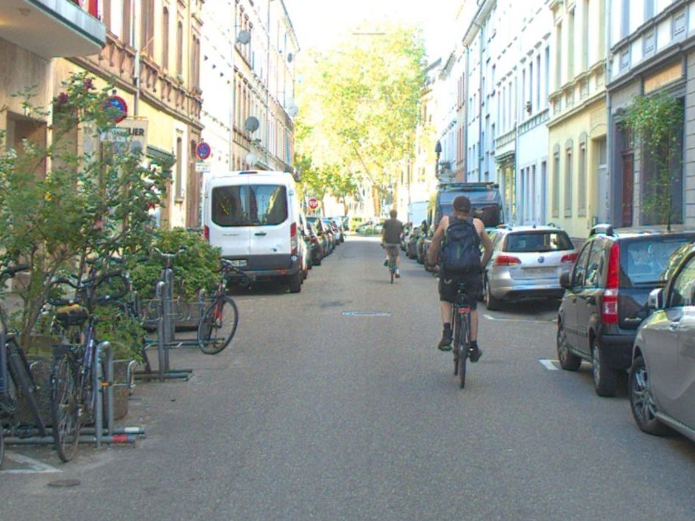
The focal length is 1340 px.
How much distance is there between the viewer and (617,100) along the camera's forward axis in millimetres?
32146

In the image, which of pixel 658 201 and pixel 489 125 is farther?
pixel 489 125

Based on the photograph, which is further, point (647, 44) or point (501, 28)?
point (501, 28)

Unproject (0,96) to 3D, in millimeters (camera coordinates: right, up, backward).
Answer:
(-5382, 2435, -20882)

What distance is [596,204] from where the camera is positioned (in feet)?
117

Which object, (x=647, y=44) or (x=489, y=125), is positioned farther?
(x=489, y=125)

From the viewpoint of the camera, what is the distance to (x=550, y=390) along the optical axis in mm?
12667

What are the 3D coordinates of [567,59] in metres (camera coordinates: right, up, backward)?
(6.75, 5.91, -40.80)

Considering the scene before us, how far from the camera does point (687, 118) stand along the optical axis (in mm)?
24990

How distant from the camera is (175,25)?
4043 cm

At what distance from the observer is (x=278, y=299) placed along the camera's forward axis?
25.9 m

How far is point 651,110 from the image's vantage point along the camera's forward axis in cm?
2581

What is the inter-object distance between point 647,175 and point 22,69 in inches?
538

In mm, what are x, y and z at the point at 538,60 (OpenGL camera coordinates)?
(6826, 6822, -47609)

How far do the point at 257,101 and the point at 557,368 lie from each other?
58.2m

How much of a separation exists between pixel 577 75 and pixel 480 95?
1376 inches

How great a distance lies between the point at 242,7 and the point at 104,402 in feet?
175

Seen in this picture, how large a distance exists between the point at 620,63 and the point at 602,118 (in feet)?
8.16

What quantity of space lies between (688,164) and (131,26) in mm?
14786

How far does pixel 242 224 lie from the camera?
28.2 metres

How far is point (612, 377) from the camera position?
1250 centimetres
